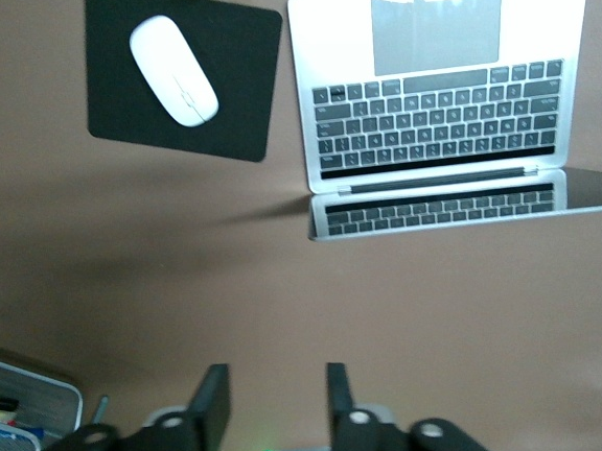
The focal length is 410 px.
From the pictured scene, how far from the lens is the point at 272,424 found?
61.3 centimetres

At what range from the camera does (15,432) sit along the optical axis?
1.803ft

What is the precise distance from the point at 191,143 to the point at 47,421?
0.446m

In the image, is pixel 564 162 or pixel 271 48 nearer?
pixel 271 48

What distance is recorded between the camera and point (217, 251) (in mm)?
517

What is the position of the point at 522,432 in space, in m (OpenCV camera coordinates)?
(0.343, 0.323, 0.616)

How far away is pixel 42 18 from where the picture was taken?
43.0 centimetres

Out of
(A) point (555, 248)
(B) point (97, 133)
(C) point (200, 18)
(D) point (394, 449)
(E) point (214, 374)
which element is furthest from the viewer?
(A) point (555, 248)

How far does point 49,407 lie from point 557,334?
71.4 centimetres

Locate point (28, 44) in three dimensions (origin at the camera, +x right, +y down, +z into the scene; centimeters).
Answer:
(-29.4, -19.6, 43.9)

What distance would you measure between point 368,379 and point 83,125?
501 mm

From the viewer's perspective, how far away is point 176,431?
0.110 metres

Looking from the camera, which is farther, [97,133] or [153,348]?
[153,348]

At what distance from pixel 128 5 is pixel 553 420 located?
2.611 ft

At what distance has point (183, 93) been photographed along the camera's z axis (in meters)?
0.433

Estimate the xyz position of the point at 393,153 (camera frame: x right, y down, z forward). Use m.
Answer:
(0.107, -0.083, 0.469)

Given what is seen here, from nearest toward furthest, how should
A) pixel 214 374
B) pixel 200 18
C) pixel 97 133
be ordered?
pixel 214 374
pixel 200 18
pixel 97 133

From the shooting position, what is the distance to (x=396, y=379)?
0.583 meters

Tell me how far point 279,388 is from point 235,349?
9.2 centimetres

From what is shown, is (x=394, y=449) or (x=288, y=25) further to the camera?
(x=288, y=25)

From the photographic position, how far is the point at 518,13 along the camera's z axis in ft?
1.380

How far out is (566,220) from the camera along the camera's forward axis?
501 millimetres

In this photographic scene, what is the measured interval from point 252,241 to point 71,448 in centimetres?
41.3
